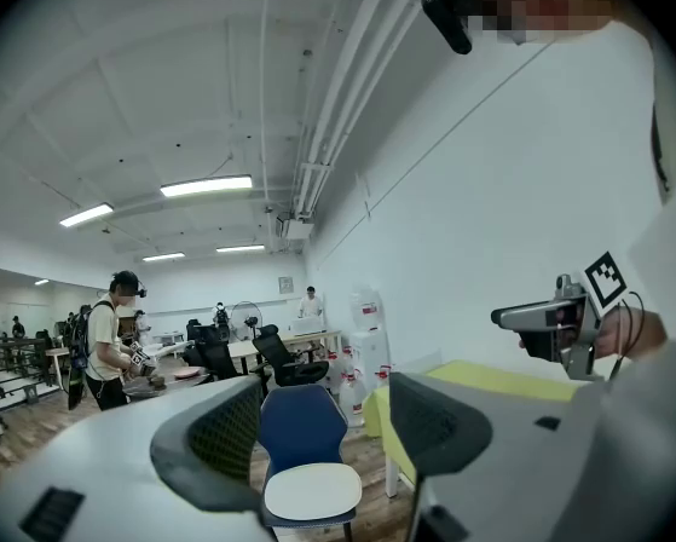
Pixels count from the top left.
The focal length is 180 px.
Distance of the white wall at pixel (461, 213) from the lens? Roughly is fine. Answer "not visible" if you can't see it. About 3 feet
